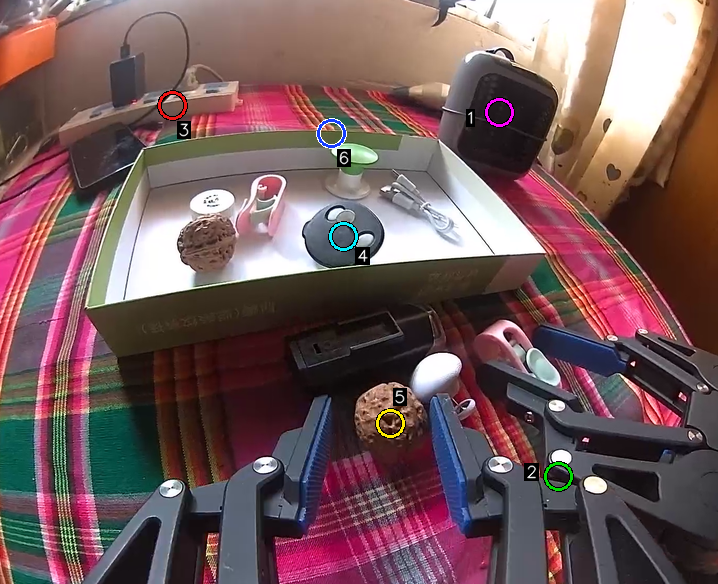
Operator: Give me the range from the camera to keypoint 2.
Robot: From the viewpoint of this photo, keypoint 2 is 7.2 centimeters away.
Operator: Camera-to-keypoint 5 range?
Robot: Measured from the camera, keypoint 5 is 10.5 centimeters away.
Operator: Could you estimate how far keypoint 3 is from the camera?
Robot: The z-distance from the camera to keypoint 3 is 29.2 centimeters.
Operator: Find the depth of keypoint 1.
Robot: The camera sees keypoint 1 at a depth of 25.8 centimeters.
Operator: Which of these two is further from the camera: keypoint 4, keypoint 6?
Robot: In terms of distance to the camera, between keypoint 4 and keypoint 6 the larger belongs to keypoint 6.
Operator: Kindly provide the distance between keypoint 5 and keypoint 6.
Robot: From keypoint 5 to keypoint 6 it is 20.7 centimeters.
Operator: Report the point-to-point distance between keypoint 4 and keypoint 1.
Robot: As the crow flies, keypoint 4 to keypoint 1 is 22.2 centimeters.
